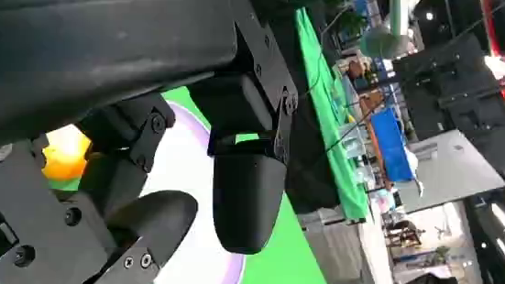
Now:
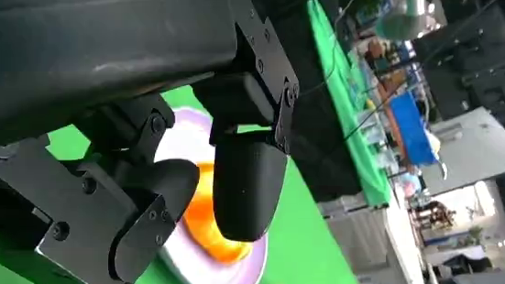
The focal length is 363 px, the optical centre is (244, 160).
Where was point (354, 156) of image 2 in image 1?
[334, 168]
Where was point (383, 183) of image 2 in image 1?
[361, 198]
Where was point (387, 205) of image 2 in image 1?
[363, 220]
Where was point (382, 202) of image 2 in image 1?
[359, 217]
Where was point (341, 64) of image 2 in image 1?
[325, 76]
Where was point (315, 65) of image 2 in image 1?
[301, 74]
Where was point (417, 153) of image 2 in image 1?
[395, 169]
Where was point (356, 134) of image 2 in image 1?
[337, 147]
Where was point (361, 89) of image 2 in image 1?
[343, 103]
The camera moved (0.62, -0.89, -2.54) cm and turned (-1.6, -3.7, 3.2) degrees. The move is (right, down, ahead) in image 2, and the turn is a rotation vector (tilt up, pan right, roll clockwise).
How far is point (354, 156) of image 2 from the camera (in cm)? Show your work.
Same point in image 1: (334, 168)
Lens distortion: small
Corrected for the turn = (334, 168) rotated by (1.6, 3.7, -3.2) degrees = (359, 152)
Disparity in x = 359 - 354 = 5 px, too small to triangulate
Estimated depth: about 112.6 cm
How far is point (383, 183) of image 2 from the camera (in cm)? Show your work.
Same point in image 1: (361, 198)
Lens distortion: small
Corrected for the turn = (361, 198) rotated by (1.6, 3.7, -3.2) degrees = (389, 181)
Disparity in x = 389 - 383 = 6 px, too small to triangulate
Estimated depth: about 119.3 cm
